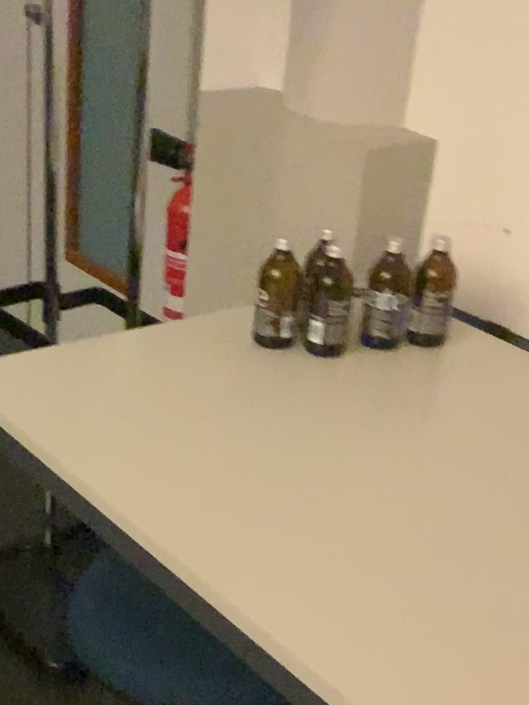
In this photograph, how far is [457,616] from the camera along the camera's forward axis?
1221 mm

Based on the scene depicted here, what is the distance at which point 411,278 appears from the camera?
6.26 ft

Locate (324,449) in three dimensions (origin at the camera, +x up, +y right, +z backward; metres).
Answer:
(-0.12, 0.08, -1.53)

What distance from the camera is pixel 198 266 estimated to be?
244 centimetres

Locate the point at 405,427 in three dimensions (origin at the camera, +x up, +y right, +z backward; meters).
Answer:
(-0.10, 0.18, -1.62)

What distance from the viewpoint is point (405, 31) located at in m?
2.10

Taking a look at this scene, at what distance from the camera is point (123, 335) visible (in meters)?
1.85

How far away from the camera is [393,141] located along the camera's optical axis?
6.88 feet

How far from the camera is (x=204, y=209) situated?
240 cm

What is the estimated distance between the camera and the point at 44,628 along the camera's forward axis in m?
2.28

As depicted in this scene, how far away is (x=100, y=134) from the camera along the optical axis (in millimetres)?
3159

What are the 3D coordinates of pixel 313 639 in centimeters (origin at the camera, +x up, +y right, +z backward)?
(-28, 5, -116)
